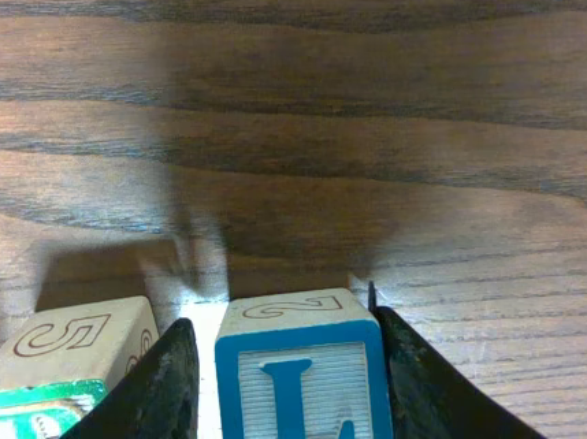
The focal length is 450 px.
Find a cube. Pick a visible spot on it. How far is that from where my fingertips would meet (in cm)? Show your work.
Where the fingertips would meet: pixel (272, 353), depth ≈ 9.5 cm
Cube: pixel (297, 350), depth ≈ 8.1 cm
Forward = object depth - fingertip depth = 8.1 - 9.5 = -1.4 cm
Right of the fingertips ≈ 0.5 cm
Down from the fingertips ≈ -0.5 cm
Straight-line distance = √(forward² + right² + down²) = √((-1.4)² + 0.5² + (-0.5)²) = 1.6 cm
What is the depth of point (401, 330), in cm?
8.1
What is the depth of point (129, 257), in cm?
10.6
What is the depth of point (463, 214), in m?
0.10
